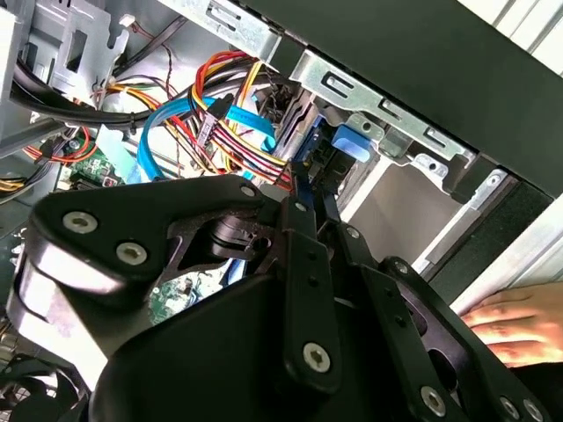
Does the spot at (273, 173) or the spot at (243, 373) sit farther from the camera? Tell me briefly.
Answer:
The spot at (273, 173) is farther.
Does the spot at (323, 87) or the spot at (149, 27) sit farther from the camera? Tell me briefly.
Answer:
The spot at (149, 27) is farther.
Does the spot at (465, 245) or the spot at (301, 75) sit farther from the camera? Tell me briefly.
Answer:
The spot at (465, 245) is farther.
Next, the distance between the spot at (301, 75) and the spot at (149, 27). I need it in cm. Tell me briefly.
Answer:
I'd say 19.5 cm.
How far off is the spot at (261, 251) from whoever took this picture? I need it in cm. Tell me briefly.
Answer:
11.5 cm or so.
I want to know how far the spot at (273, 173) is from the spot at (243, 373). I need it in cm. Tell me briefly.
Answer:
Somewhere around 10.7 cm.
